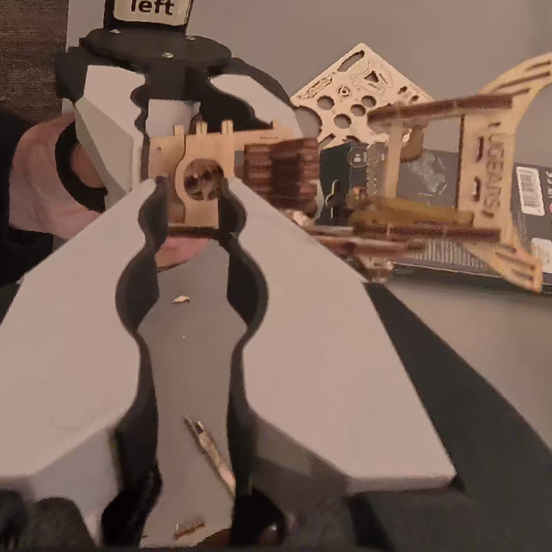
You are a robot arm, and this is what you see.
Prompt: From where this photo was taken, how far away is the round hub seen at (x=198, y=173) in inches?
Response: 6.1 inches or so.

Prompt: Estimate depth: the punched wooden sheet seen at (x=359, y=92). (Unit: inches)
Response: Roughly 17.1 inches.

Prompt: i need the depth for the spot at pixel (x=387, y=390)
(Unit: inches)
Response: I'd estimate 3.1 inches.

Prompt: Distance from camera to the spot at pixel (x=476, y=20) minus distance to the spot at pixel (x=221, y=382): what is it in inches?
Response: By about 5.3 inches.

